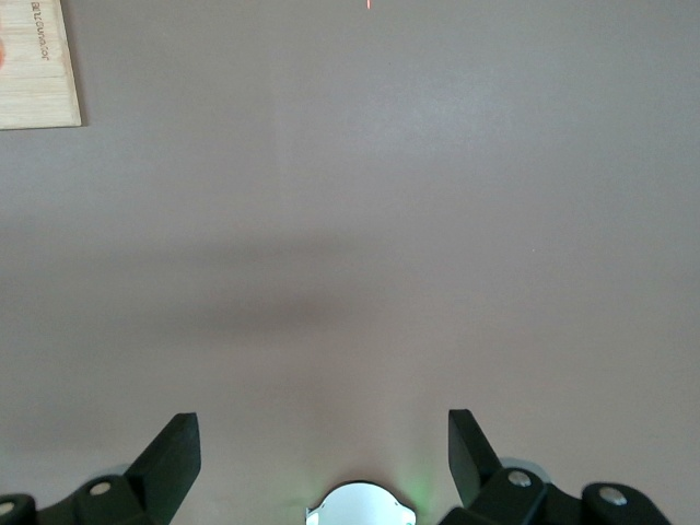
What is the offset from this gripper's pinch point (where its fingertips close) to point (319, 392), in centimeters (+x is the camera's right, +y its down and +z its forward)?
(-4.2, 14.8, 52.3)

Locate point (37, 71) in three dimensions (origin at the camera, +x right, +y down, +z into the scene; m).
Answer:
(-0.436, -0.267, 0.581)

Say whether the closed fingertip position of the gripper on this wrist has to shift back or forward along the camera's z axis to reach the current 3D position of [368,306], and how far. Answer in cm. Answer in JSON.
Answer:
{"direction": "forward", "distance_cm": 48.9}

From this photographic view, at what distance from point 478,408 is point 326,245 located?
1.189 feet

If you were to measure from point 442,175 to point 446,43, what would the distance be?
6.90 inches

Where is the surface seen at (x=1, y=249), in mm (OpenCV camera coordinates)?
(-543, -22, 649)

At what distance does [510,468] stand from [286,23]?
0.608m

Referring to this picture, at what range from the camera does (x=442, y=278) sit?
2.099 feet

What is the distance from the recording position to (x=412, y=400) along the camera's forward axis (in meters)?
0.686

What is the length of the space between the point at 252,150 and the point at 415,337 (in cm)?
37.2

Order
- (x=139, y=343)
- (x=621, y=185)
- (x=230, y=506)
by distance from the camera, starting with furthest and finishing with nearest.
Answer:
(x=230, y=506)
(x=139, y=343)
(x=621, y=185)

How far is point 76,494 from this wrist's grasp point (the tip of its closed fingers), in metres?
0.084

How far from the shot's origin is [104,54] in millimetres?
582

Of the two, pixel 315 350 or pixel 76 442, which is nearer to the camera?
pixel 315 350

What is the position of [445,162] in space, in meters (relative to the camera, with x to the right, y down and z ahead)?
(0.132, -0.145, 0.602)

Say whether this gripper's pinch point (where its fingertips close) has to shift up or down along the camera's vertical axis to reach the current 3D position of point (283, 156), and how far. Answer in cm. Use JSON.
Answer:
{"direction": "up", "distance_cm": 21.3}

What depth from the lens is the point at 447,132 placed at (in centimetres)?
59.3

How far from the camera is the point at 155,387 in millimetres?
694

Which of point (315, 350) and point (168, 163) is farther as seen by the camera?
point (315, 350)

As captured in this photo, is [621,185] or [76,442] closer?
[621,185]

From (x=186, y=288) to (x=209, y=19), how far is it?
0.384 m

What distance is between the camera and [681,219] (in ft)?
2.001

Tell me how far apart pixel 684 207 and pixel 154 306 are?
80.6 centimetres

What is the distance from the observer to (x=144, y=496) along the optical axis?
0.113 meters

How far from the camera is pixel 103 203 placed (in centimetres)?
62.9

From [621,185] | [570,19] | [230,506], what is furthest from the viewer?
[230,506]

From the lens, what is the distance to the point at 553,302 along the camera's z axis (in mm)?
643
